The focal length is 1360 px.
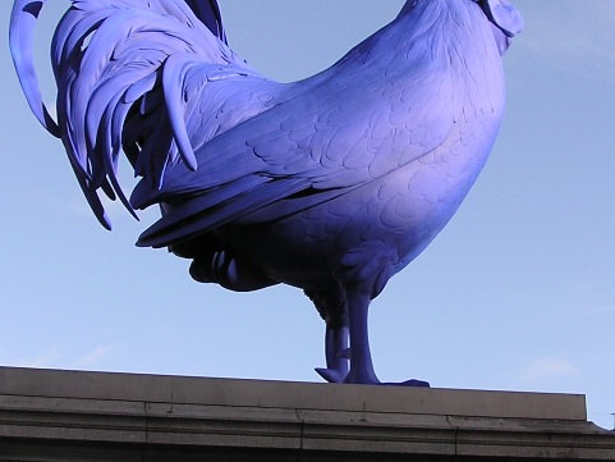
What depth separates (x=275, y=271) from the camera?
10813 millimetres

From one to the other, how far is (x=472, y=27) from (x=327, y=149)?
1.97 meters

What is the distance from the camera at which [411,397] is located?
10126 mm

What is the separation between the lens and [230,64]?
11.3 meters

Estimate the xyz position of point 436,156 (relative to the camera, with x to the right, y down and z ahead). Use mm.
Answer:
(1013, -582, 10627)

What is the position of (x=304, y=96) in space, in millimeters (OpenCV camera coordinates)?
(-19, -1064, 10774)

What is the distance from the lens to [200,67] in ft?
36.1

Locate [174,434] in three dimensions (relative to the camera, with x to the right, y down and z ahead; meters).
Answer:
(-0.93, 1.42, 9.55)

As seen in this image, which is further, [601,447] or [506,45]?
[506,45]

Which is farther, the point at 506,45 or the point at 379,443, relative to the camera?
the point at 506,45

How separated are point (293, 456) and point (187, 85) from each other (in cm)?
308

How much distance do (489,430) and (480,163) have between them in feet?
7.58

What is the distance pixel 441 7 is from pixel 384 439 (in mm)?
3855

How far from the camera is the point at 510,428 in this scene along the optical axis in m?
9.94

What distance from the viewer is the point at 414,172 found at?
10.5 meters

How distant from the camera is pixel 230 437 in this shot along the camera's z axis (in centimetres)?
959

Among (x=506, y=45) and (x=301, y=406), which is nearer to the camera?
(x=301, y=406)

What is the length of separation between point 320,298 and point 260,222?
1273mm

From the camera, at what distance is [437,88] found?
35.4ft

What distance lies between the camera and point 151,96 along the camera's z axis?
35.4 feet

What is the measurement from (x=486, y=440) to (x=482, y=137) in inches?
100
